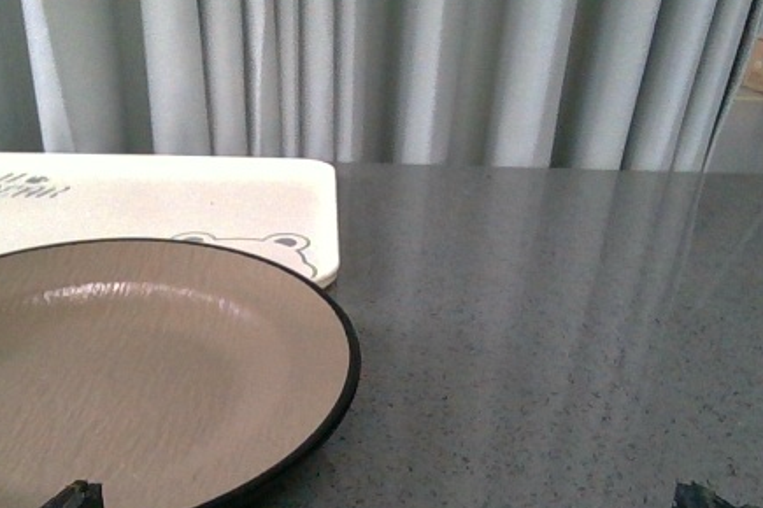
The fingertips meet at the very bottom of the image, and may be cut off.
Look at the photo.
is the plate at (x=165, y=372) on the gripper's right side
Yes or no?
no

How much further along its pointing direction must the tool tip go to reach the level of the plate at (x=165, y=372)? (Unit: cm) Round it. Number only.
20

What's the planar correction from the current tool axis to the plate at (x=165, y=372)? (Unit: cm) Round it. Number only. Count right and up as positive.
(-8, -11)

